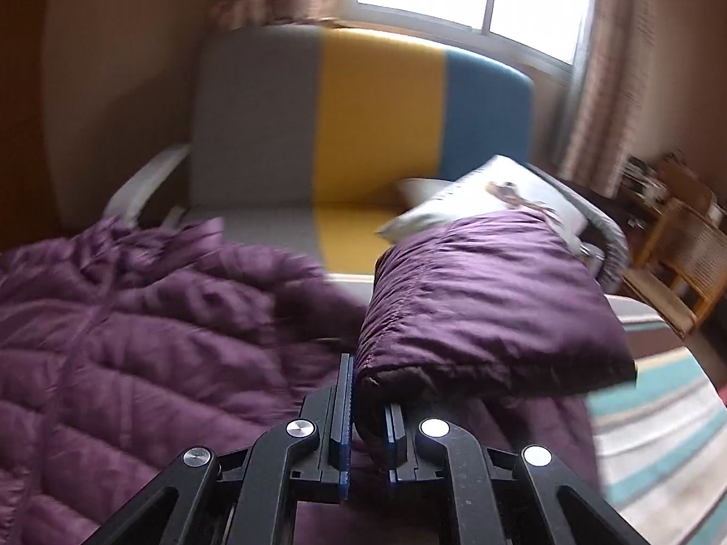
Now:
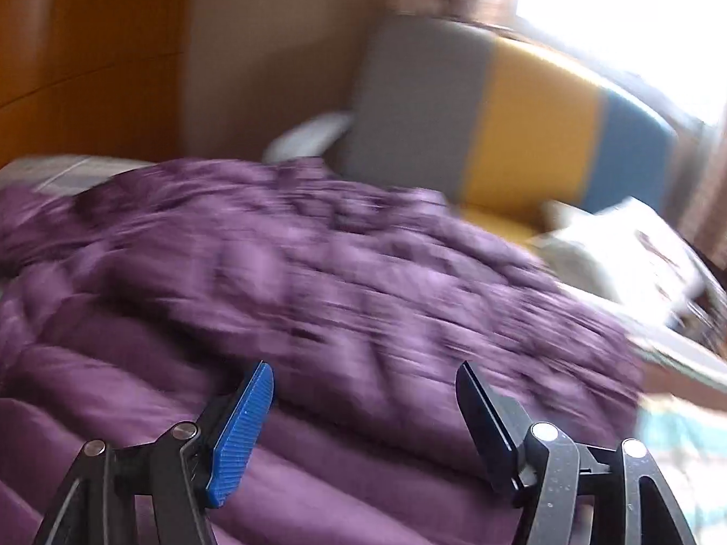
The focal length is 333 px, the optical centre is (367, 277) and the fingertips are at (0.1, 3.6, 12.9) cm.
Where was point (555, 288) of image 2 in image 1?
[333, 296]
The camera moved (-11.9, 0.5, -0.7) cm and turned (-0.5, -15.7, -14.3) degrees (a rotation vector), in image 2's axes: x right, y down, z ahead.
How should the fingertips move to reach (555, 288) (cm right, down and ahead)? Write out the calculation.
Same point in image 1: (333, 296)
Lens distortion: too large to triangulate
Depth ≈ 25.0 cm
Right of the camera ≈ 16.0 cm
Down from the camera ≈ 0.9 cm
From the fingertips = (right, down, depth) − fingertips = (16.0, 0.9, 25.0) − (0.1, 3.6, 12.9) = (15.9, -2.7, 12.1) cm
Would closing now pinch that exact spot? no
